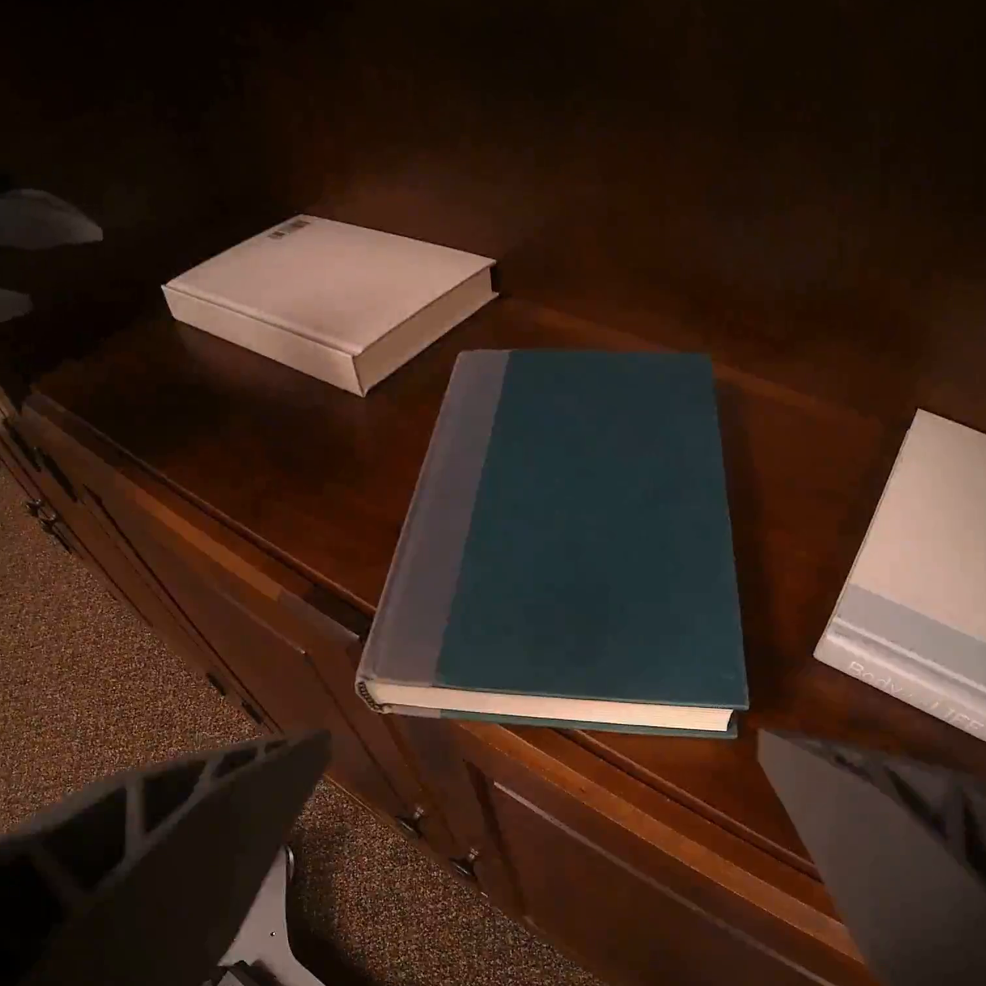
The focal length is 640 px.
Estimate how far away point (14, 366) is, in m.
0.46
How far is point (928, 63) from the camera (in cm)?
24.9
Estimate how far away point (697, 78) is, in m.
0.32
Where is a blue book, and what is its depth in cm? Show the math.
Location: (563, 569)
Endpoints: (404, 524), (732, 547)
Size in pixels = √((732 - 404)² + (547 - 524)²) = 329 px
Actual size ≈ 15.9 cm
Depth = focal length × actual size / size in pixels = 640 × 15.9 / 329 = 30.9 cm
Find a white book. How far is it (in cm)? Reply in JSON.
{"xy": [336, 299], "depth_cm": 45.6}
